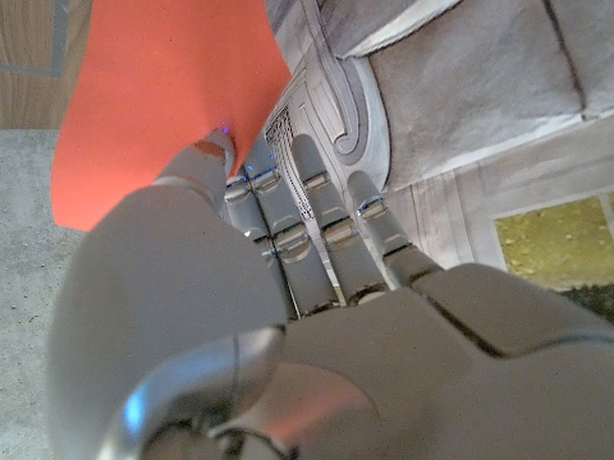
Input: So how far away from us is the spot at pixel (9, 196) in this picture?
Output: ~564 mm.
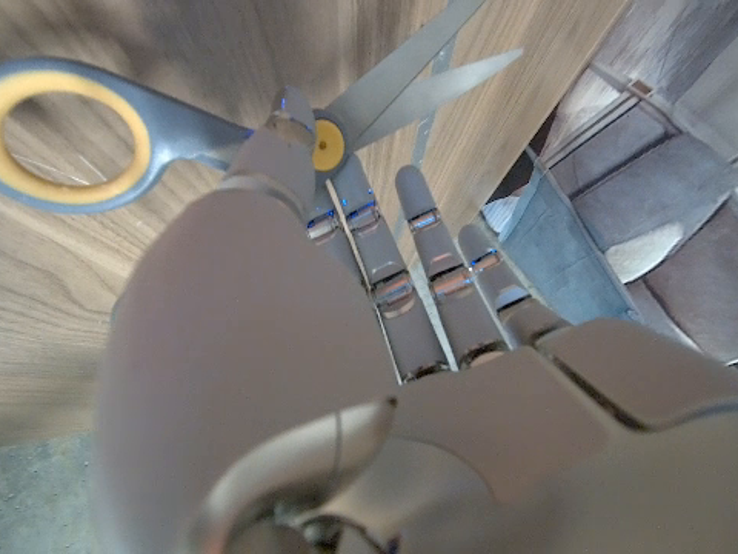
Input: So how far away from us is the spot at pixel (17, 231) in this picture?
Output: ~159 mm.
